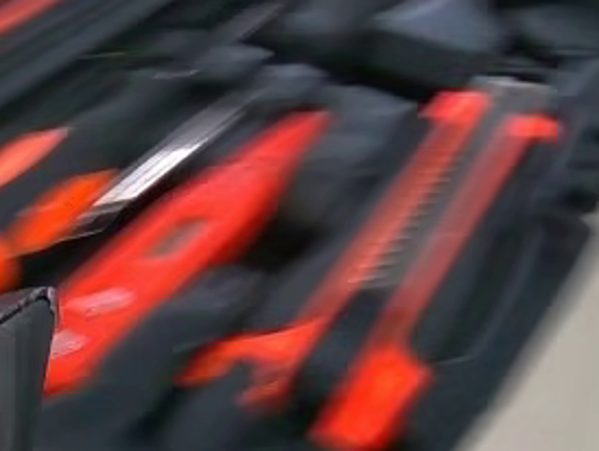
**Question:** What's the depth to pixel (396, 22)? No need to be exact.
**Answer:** 26 centimeters

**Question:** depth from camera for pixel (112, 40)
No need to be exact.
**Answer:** 24 centimeters

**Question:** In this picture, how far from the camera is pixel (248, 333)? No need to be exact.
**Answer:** 17 centimeters

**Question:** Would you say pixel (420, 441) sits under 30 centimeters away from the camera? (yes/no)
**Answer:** yes

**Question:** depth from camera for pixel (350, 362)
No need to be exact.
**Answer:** 16 centimeters

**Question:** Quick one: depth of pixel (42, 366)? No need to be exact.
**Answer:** 10 centimeters

